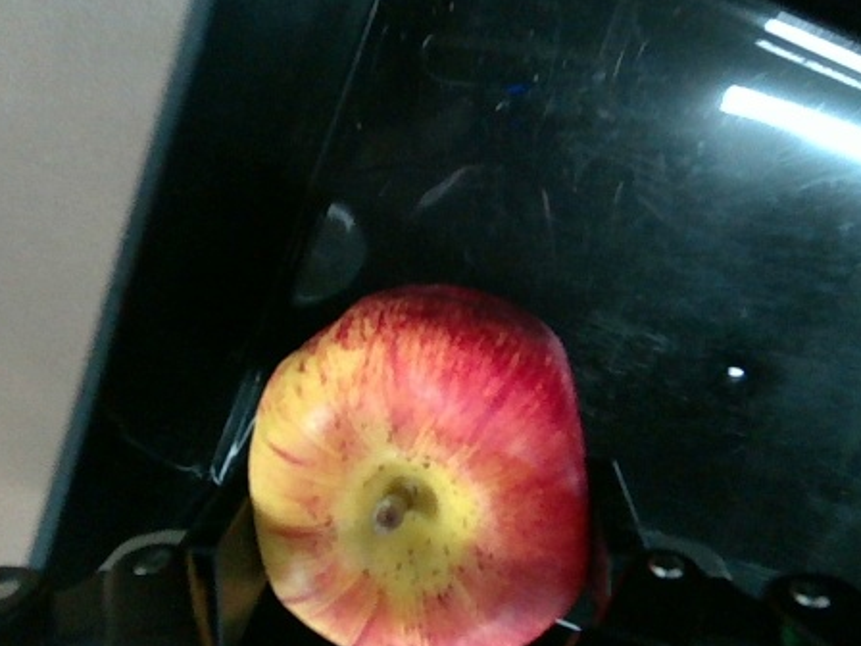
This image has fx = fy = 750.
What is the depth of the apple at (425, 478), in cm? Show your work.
Actual size ~ 6.1 cm
Opposite edges: (250, 494), (583, 464)
Size in the image = sqrt((583 - 250)**2 + (494 - 464)**2) = 334 px
Depth = focal length * actual size / size in the image = 750 * 6.1 / 334 = 13.7 cm
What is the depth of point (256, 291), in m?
0.236
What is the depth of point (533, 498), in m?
0.129
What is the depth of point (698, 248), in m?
0.231
